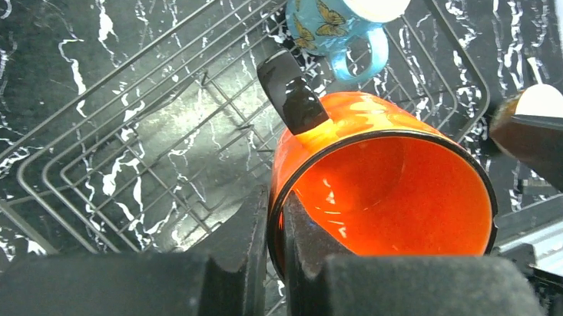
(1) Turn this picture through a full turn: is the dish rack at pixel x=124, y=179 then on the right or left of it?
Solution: Left
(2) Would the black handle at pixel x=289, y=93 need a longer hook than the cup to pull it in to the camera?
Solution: No
